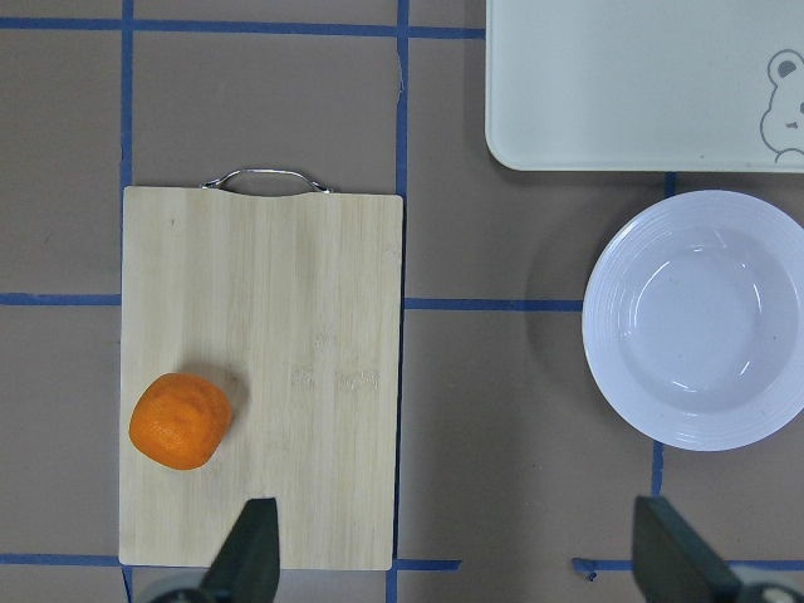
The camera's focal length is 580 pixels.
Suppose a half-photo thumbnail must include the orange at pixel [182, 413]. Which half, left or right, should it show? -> left
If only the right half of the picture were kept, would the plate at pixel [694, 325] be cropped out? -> no
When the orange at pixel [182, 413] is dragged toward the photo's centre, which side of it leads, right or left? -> right
